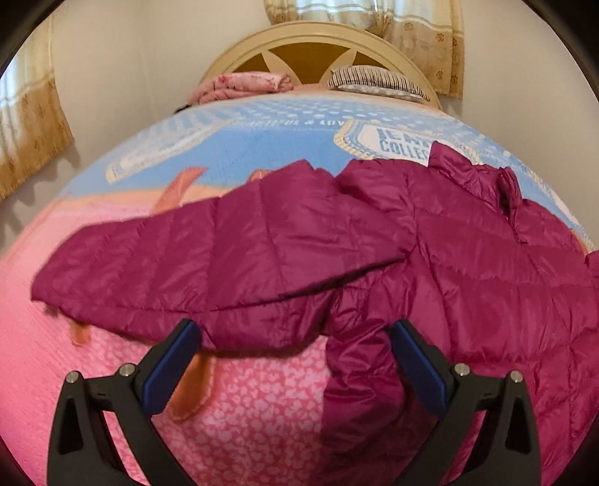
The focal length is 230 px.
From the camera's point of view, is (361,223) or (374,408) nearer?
(374,408)

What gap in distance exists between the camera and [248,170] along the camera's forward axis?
27.2 centimetres

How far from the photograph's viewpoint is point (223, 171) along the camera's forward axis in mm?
275

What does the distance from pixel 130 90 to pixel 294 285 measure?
207.0cm

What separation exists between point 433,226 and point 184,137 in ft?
1.738

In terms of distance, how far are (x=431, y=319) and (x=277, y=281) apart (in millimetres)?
81

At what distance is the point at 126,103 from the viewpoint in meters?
1.121

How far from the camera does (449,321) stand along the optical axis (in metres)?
0.096

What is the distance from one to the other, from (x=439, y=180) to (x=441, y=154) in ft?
0.205

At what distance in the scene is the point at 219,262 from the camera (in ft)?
0.444

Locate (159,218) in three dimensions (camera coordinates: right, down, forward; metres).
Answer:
(-0.131, -0.037, 0.196)

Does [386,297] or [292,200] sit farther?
[292,200]

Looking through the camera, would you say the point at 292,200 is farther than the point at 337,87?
No

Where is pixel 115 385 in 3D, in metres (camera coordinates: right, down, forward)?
(-0.059, 0.043, 0.050)

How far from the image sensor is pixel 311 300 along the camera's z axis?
0.367ft

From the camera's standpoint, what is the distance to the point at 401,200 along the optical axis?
0.164 meters

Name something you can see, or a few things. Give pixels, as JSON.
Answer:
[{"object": "cream headboard", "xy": [318, 40]}]

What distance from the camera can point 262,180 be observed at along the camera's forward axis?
0.617 ft
